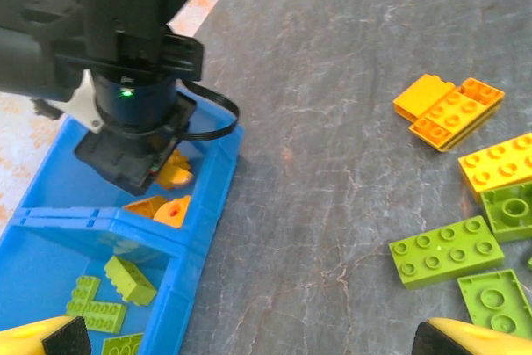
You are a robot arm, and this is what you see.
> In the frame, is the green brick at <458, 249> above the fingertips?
Yes
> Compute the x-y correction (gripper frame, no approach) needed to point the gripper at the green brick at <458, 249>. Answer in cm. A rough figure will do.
Right by 14 centimetres, down by 5 centimetres
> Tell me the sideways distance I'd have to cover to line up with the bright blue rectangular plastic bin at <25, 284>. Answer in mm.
Left by 268 millimetres
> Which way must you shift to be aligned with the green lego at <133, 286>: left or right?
Left
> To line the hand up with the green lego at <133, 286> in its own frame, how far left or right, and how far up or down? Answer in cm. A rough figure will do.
Left by 12 centimetres, down by 16 centimetres
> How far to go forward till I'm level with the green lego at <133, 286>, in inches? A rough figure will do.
About 8 inches
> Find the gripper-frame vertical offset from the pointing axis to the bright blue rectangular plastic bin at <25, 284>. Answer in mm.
Down by 190 millimetres
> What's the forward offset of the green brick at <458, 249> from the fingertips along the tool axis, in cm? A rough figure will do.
About 12 centimetres
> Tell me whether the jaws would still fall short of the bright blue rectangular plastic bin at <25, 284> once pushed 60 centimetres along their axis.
No
